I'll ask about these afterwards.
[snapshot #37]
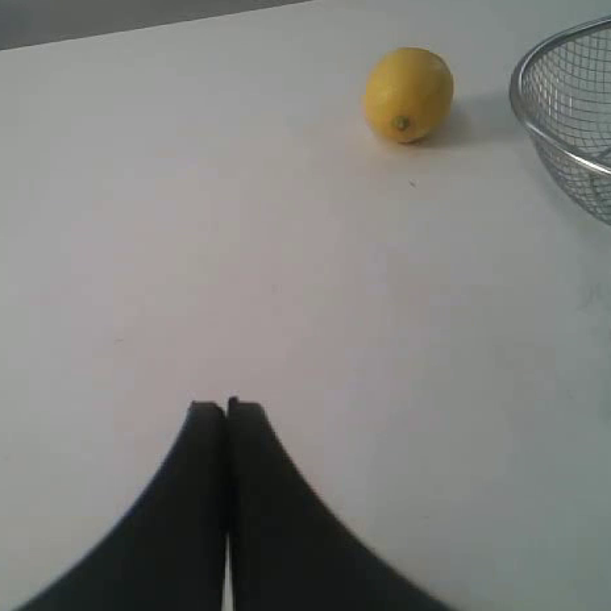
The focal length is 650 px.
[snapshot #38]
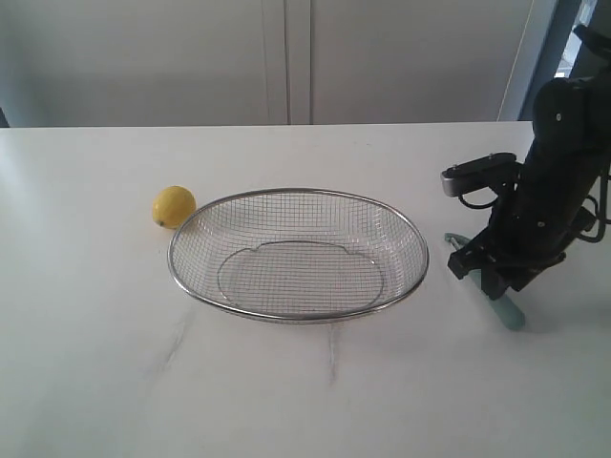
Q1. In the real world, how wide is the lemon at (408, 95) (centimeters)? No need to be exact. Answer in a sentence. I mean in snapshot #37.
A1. Width-wise, the lemon at (408, 95) comes in at 5 cm.

